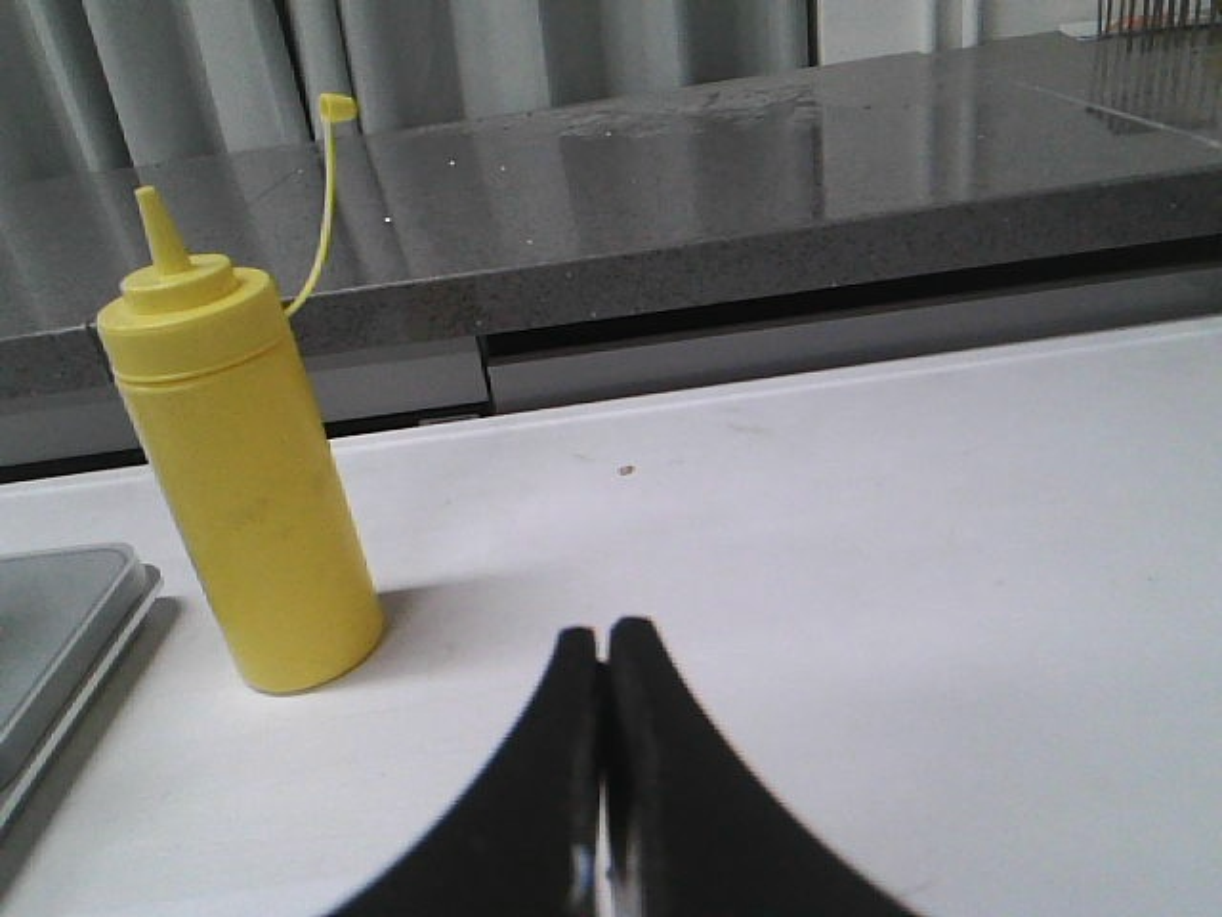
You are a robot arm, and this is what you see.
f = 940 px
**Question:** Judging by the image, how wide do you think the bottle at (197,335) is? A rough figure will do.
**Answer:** It's about 0.06 meters across.

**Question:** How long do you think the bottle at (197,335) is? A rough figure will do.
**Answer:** Roughly 0.20 meters.

